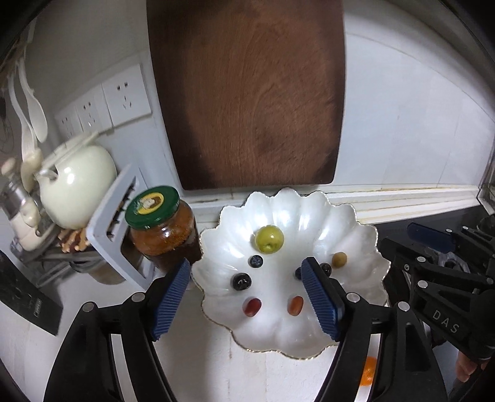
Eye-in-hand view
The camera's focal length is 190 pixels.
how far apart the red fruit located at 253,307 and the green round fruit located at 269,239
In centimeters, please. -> 10.8
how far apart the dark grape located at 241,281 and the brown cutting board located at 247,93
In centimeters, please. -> 26.4
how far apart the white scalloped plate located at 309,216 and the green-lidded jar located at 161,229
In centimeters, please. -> 25.7
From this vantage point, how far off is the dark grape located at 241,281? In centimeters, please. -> 26.4
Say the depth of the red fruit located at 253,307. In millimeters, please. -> 237
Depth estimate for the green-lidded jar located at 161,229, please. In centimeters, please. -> 22.6
